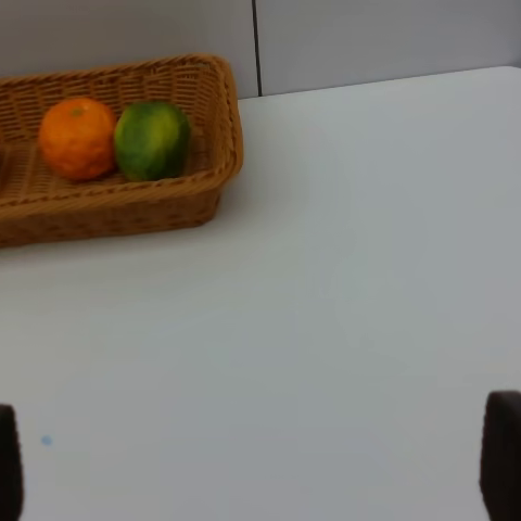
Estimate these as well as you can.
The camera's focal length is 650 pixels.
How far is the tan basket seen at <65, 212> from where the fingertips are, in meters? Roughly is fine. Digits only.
0.41
